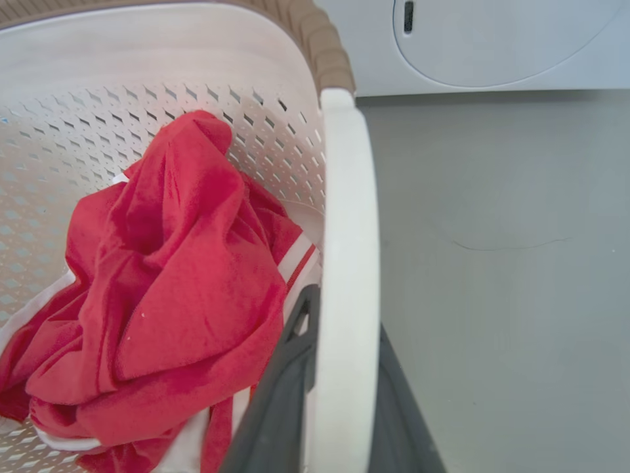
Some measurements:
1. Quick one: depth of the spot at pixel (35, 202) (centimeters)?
It's roughly 25.3 cm from the lens.
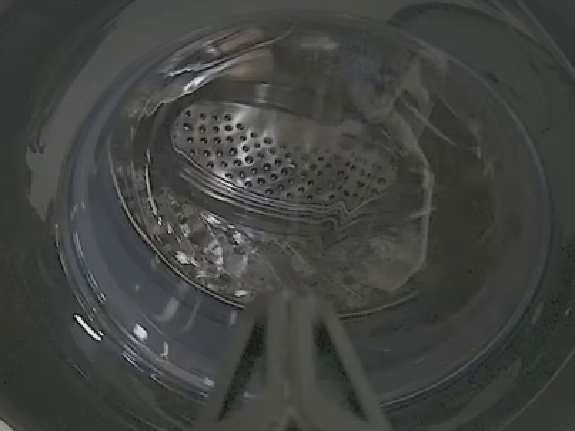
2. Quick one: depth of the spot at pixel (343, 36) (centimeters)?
It's roughly 38.7 cm from the lens.
